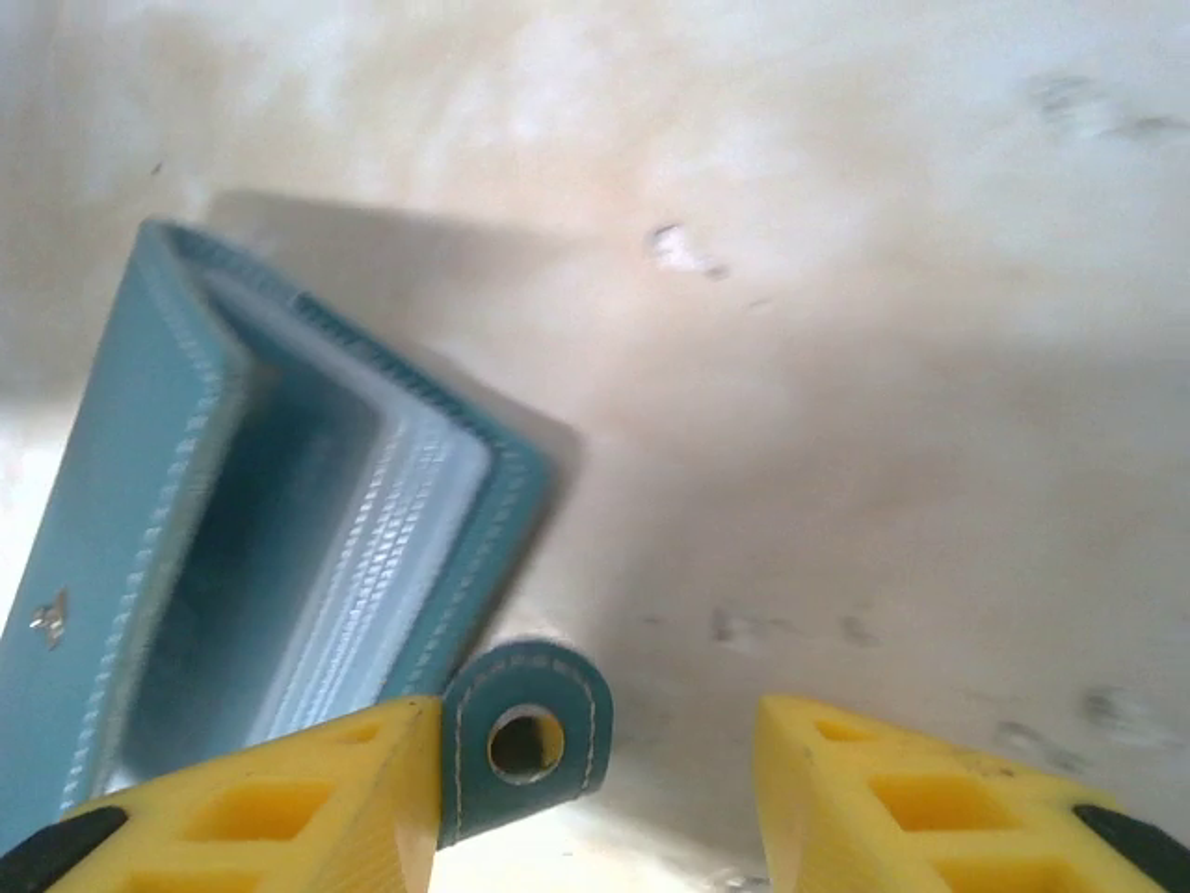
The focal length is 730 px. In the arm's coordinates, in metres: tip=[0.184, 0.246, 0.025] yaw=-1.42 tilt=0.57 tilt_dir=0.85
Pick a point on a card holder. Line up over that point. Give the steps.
Card holder: at (287, 525)
Where the gripper would land: (641, 690)
Error right in the image ≈ -0.058 m
Error up in the image ≈ 0.023 m
Image right, in the arm's axes = (cos(yaw), sin(yaw)) = (cos(-1.42), sin(-1.42)) = (0.150, -0.989)
Image up, in the arm's axes = (-sin(yaw), cos(yaw)) = (0.989, 0.150)
Move = error right · image right + error up · image up = -0.058 · (0.150, -0.989) + 0.023 · (0.989, 0.150) = (0.014, 0.061) m
Target = tip + move = (0.184, 0.246) + (0.014, 0.061) = (0.198, 0.307) m
Length of the move = √(0.014² + 0.061²) = 0.063 m
Lined up already (within 0.02 m)? 0.063 ≥ 0.02, so no
